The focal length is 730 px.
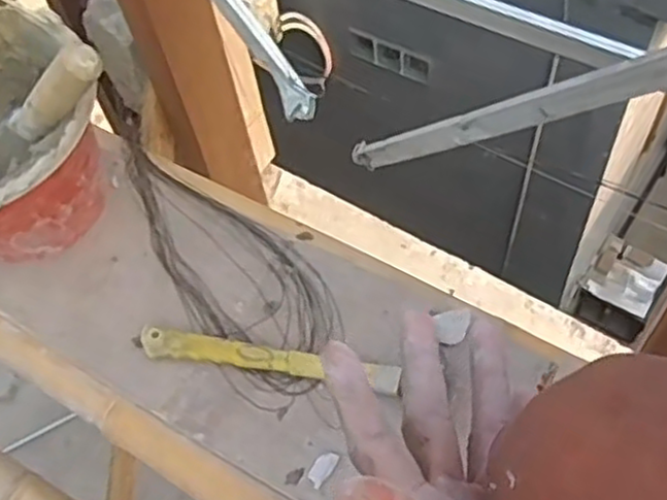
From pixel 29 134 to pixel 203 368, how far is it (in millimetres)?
258

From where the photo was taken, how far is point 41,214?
68.0 centimetres

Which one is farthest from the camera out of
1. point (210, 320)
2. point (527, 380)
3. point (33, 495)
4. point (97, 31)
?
point (97, 31)

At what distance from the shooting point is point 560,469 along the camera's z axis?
206 millimetres

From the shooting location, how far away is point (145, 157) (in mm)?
804

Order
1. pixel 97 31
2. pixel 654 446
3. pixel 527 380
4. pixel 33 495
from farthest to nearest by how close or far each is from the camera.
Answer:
1. pixel 97 31
2. pixel 33 495
3. pixel 527 380
4. pixel 654 446

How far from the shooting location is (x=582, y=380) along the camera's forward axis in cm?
22.6

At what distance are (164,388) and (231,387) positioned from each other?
6.4cm

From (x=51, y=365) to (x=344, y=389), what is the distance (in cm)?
48.9

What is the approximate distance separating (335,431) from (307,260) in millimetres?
171

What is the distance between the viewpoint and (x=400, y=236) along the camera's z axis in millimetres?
2724

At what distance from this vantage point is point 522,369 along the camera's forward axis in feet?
2.08

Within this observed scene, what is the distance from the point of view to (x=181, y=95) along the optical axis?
1.17 meters

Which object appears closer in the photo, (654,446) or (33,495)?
(654,446)

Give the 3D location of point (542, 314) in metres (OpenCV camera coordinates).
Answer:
(0.731, 0.229, 2.517)

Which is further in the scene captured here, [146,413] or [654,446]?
[146,413]

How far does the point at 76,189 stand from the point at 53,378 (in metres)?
0.18

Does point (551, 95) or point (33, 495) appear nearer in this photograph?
point (551, 95)

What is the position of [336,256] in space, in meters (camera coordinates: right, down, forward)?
(0.003, 0.007, 0.715)

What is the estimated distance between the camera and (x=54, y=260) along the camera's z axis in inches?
29.19

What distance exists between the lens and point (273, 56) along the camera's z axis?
84.5 centimetres

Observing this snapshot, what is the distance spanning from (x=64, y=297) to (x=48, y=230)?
0.07 m

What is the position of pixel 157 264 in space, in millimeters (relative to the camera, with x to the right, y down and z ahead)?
(-176, 15, 731)
